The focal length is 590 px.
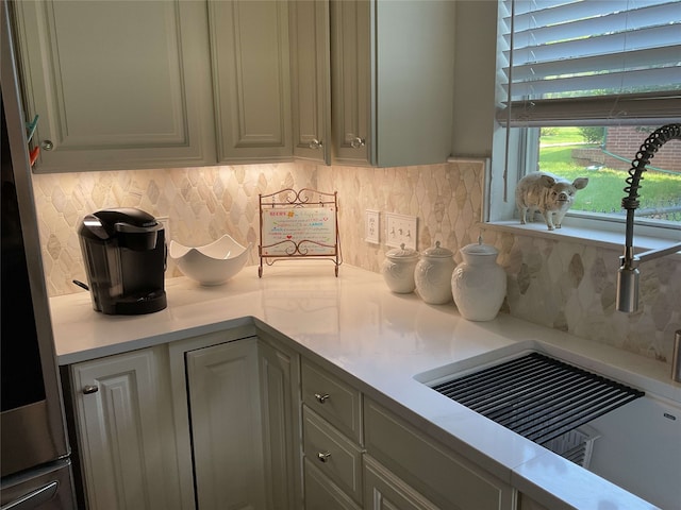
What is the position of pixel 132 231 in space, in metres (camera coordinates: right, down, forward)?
(-0.60, -0.07, 1.70)

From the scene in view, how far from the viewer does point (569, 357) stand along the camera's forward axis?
142cm

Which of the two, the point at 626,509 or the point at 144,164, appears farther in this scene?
the point at 144,164

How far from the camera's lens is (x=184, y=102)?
1857mm

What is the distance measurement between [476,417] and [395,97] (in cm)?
94

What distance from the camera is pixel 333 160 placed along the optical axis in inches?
73.5

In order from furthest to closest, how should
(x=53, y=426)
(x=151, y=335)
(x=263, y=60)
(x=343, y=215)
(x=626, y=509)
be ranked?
(x=343, y=215) → (x=263, y=60) → (x=151, y=335) → (x=53, y=426) → (x=626, y=509)

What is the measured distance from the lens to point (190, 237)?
2.22 metres

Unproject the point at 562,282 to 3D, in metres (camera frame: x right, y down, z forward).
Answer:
(0.58, 0.07, 1.54)

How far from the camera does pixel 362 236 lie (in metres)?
2.23

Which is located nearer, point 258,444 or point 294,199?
point 258,444

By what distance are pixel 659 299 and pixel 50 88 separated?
1.67m

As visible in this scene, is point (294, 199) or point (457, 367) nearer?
point (457, 367)

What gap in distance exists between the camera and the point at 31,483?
1255 mm

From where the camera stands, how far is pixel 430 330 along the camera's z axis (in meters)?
1.57

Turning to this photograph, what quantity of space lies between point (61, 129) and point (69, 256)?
0.50 meters

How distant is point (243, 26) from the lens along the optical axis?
1898 mm

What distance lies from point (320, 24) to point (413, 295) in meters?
0.89

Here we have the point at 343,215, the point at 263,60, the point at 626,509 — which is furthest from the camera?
the point at 343,215

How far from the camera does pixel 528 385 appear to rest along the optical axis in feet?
4.29

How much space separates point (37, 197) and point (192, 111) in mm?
578

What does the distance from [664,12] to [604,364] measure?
79 cm

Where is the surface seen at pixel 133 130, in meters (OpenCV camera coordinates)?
(-0.63, -0.38, 1.79)
